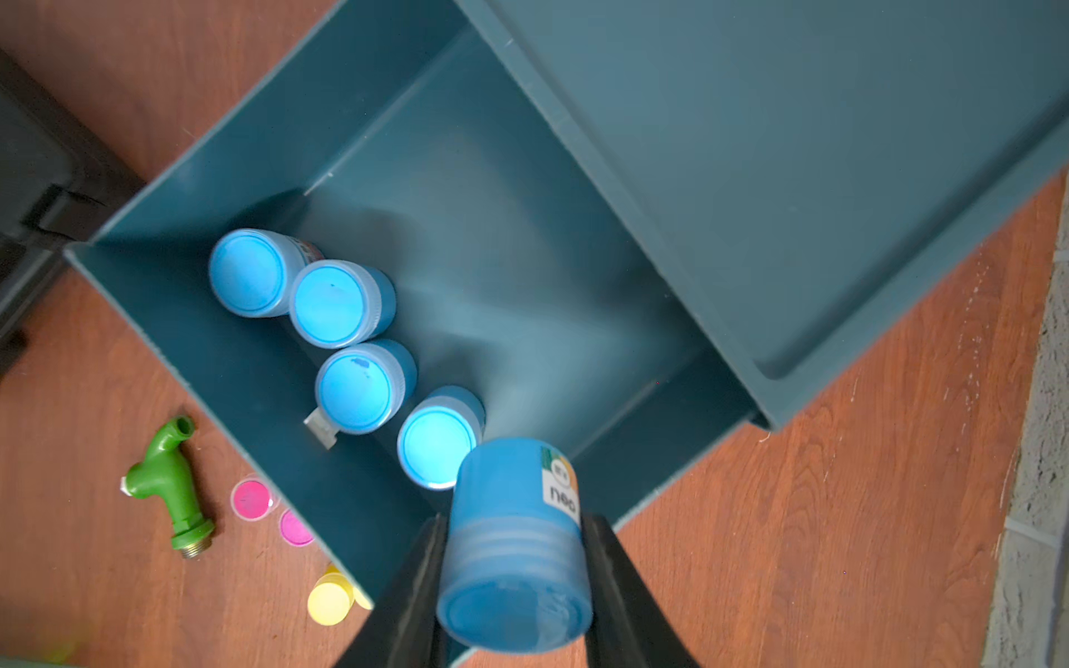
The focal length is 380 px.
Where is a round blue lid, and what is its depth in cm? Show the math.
Location: (246, 272)
Opposite edges: (216, 293), (277, 253)
Apparent size = √((277 - 216)² + (293 - 253)²) = 73 px
Actual size ≈ 3.3 cm
Depth = focal length · actual size / apparent size = 380 · 3.3 / 73 = 17.2 cm
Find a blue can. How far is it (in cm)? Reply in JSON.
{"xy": [514, 599], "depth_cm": 6.9}
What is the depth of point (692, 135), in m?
0.114
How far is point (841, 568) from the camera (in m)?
0.355
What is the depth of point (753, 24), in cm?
11.4
